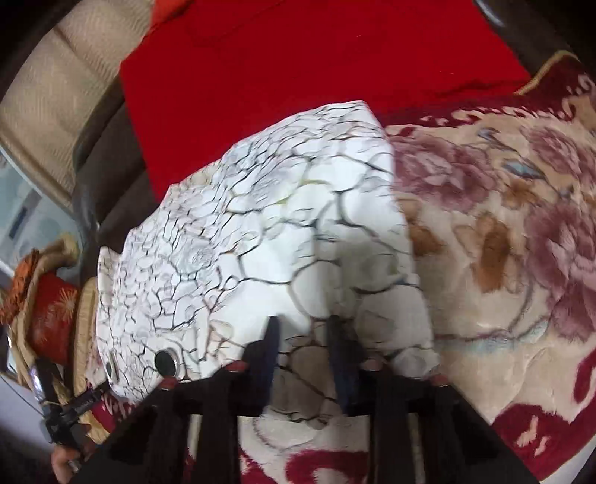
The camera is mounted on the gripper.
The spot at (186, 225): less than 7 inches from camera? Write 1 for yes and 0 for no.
0
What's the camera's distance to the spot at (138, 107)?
13.5 inches.
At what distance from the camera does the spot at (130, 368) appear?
6.6 inches.
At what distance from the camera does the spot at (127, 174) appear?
18.2 inches.
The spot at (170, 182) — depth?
16.6 inches.
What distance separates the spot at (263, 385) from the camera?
2.9 inches.
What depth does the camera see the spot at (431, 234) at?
5.4 inches.
